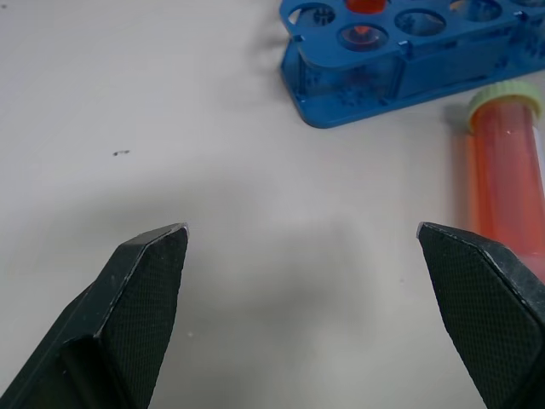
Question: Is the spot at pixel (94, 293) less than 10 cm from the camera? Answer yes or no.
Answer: Yes.

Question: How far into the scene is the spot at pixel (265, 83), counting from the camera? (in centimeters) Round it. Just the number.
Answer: 23

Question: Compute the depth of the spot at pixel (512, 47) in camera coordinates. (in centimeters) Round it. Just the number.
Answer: 20

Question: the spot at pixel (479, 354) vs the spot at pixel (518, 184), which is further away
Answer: spot at pixel (518, 184)

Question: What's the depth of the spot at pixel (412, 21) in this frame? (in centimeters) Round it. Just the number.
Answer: 19

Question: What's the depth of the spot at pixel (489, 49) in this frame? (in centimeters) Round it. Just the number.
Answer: 19

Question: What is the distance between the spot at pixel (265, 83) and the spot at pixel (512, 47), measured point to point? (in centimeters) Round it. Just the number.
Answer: 15

